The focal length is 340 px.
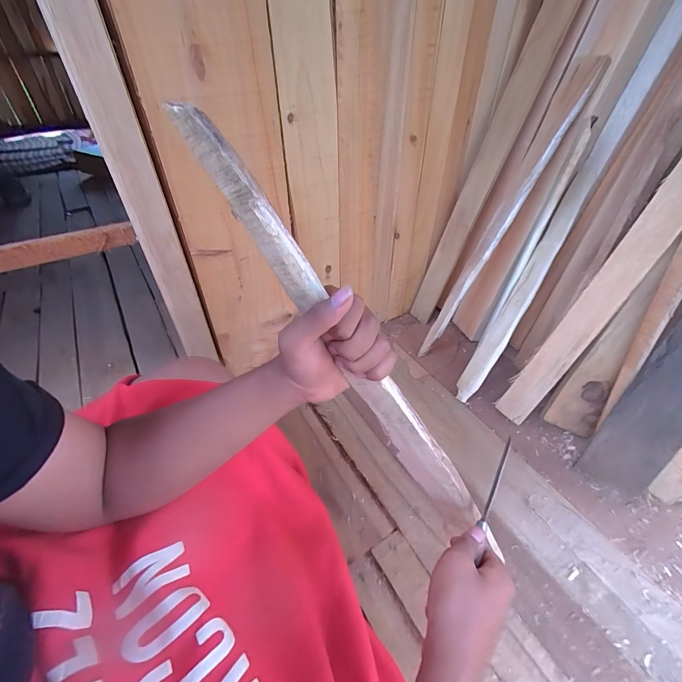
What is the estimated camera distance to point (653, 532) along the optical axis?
21.16 inches

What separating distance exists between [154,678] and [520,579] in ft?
1.492

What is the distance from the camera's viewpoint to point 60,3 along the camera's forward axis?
0.338m

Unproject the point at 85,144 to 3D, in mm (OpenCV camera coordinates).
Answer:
(-1584, -1218, 2128)

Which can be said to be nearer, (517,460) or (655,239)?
(655,239)

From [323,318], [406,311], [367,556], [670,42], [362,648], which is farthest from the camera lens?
[406,311]

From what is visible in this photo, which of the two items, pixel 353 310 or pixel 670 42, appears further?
pixel 670 42

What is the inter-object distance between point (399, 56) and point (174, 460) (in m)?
0.681

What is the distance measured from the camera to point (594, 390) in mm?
620

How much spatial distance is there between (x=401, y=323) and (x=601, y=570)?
590 millimetres

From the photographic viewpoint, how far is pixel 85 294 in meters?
1.080

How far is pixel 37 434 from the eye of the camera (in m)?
0.262

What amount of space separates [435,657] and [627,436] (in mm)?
488

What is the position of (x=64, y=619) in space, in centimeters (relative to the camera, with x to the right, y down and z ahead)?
(-23.2, 23.4, 28.7)

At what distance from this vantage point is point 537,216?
2.236 ft

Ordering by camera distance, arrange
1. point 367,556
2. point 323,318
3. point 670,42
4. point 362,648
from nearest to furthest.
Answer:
point 323,318, point 362,648, point 367,556, point 670,42

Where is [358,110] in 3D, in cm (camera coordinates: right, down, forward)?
(2.8, -38.0, 56.6)

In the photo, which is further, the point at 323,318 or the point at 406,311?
the point at 406,311

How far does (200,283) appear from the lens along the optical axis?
578 mm

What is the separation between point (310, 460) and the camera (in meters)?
0.600

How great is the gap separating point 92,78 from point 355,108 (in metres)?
0.364

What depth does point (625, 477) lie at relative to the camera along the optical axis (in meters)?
0.554

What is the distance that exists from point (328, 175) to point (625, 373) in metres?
0.589
